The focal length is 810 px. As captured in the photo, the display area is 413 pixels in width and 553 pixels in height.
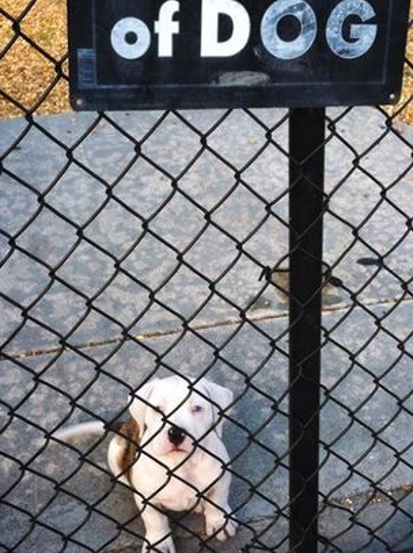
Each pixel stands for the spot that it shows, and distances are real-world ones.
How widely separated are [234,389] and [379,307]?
0.79m

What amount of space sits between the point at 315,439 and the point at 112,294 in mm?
1778

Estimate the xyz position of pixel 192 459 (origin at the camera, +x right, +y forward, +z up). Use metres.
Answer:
(-0.04, 2.38, -0.54)

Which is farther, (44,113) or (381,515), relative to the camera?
(44,113)

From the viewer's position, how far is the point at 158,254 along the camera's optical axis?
3885mm

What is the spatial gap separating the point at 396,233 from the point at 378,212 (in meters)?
0.22

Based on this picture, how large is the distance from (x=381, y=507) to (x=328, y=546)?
0.24m

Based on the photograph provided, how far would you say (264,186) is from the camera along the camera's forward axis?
4.44 m

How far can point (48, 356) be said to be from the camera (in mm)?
3242

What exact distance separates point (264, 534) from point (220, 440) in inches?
12.4

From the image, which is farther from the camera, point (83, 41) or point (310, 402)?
point (310, 402)

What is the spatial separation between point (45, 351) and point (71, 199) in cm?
133

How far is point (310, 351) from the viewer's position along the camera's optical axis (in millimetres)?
1913

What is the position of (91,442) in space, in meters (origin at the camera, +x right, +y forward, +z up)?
(-0.40, 2.85, -0.58)

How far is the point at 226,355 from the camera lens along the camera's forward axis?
3.24 meters

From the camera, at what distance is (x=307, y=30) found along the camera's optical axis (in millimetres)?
1492

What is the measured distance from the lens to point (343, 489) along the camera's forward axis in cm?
263

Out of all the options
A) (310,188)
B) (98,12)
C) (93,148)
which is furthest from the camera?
(93,148)

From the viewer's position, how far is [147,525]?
2.40 metres

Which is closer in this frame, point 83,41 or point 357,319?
point 83,41

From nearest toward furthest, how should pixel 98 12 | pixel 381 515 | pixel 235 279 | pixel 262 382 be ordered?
pixel 98 12 < pixel 381 515 < pixel 262 382 < pixel 235 279

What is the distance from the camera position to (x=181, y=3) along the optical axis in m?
1.41

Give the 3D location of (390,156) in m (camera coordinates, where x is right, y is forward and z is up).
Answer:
(1.08, 4.72, 0.70)
